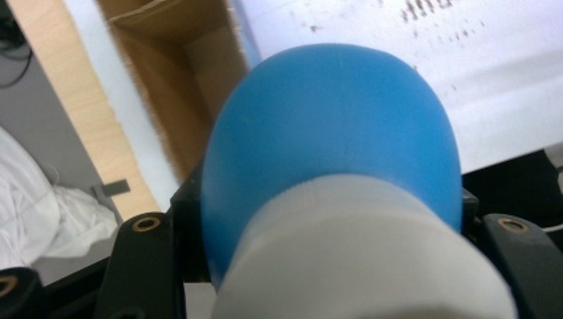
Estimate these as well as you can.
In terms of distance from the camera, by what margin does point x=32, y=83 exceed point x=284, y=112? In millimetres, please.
I'd say 1029 millimeters.

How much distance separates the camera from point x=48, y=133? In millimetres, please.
Point x=48, y=133 sits about 1149 millimeters away.

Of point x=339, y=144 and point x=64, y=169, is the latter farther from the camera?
Yes.

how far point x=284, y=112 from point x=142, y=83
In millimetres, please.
It's about 213 millimeters.

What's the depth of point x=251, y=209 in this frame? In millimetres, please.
Looks like 79 millimeters.

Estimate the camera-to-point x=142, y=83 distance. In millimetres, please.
249 millimeters, roughly.

